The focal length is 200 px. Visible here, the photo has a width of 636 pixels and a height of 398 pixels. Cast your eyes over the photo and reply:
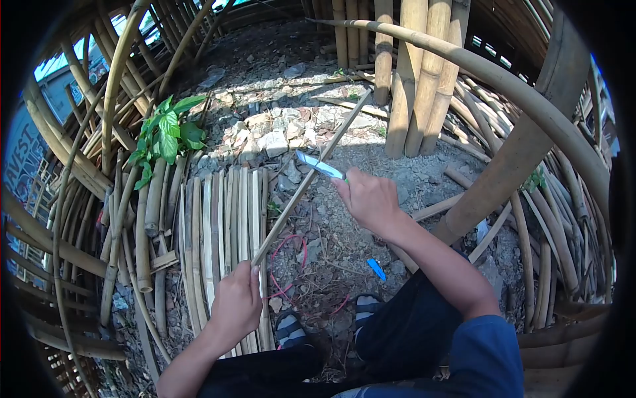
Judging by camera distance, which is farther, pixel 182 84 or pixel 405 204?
pixel 182 84

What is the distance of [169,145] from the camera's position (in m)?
0.82

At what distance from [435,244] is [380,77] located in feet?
3.52

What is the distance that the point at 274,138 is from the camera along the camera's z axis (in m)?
1.03

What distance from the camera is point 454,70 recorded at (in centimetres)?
49.0

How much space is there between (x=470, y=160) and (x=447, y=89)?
49.0 centimetres

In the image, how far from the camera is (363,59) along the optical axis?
126.8 cm

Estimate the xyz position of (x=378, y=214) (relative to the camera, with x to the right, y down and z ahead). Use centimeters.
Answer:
(10.1, 1.6, 31.1)

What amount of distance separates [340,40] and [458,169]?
120.1 cm

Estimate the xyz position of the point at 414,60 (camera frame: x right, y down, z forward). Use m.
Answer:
(0.319, -0.458, 0.472)

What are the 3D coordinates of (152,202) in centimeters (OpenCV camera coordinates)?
(-76.4, -0.7, 73.5)

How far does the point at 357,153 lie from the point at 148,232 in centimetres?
107.2

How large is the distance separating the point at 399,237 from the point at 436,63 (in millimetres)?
621

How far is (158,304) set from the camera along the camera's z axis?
640 mm

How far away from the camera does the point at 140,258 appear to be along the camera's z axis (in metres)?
0.60

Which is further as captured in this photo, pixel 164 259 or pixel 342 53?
pixel 342 53

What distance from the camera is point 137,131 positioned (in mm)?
1155

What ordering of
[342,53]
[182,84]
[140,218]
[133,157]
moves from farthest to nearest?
[182,84]
[342,53]
[133,157]
[140,218]

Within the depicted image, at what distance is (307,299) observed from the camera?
2.192 feet

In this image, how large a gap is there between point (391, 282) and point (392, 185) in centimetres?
49.7

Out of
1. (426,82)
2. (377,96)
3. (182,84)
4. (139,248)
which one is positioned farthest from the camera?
(182,84)

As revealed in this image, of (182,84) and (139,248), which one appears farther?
(182,84)

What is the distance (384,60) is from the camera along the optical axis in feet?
2.83
